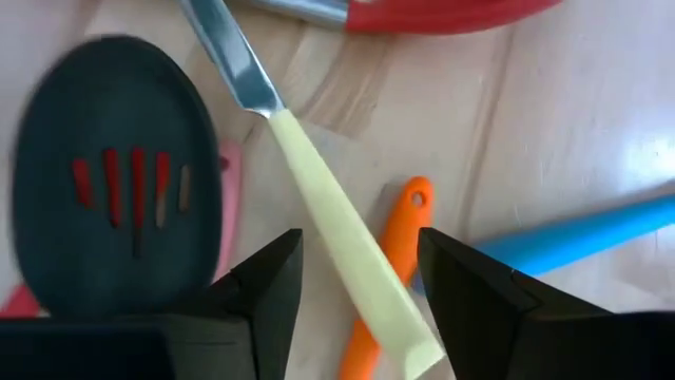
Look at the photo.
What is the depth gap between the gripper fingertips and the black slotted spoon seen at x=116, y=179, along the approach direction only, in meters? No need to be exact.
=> 0.02 meters
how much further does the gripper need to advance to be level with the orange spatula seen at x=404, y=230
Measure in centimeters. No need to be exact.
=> 4 centimeters
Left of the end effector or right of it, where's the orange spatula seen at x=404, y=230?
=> right
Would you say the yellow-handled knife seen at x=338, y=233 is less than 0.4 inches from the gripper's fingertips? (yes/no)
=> no
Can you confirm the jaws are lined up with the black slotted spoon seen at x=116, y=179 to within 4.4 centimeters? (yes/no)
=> no
